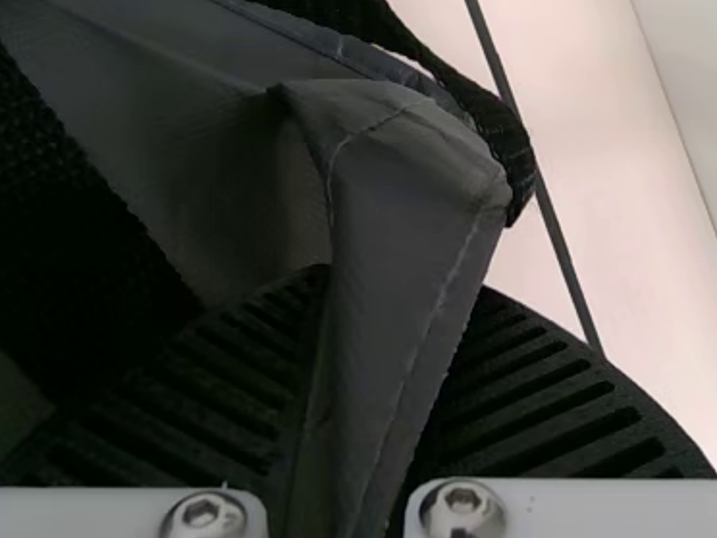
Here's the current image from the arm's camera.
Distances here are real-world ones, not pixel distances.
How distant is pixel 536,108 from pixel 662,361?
Somewhere around 257 millimeters.

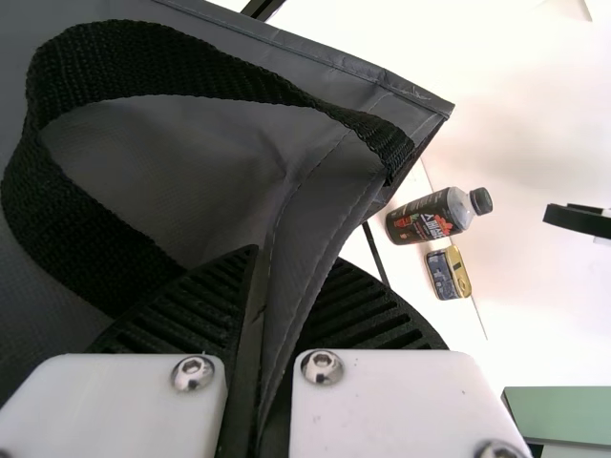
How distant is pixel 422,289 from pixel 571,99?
Somewhere around 421 millimeters.

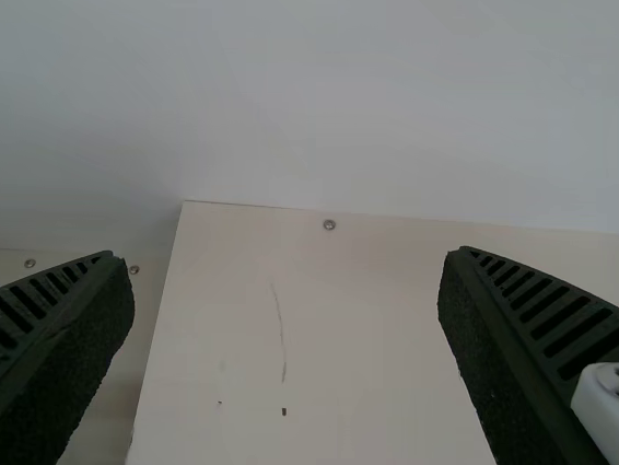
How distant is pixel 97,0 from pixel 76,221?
Somewhere around 313 millimeters.

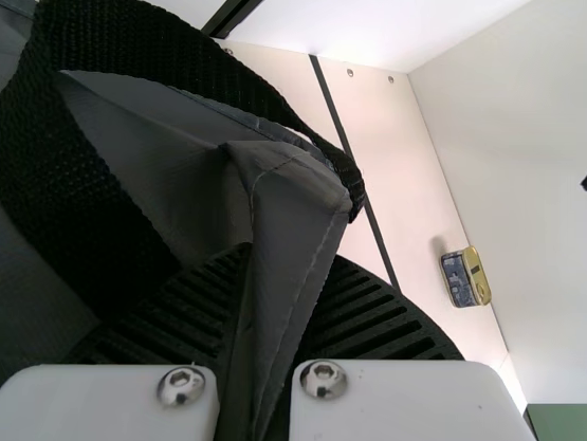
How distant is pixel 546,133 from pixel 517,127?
Somewhere around 48 millimeters.

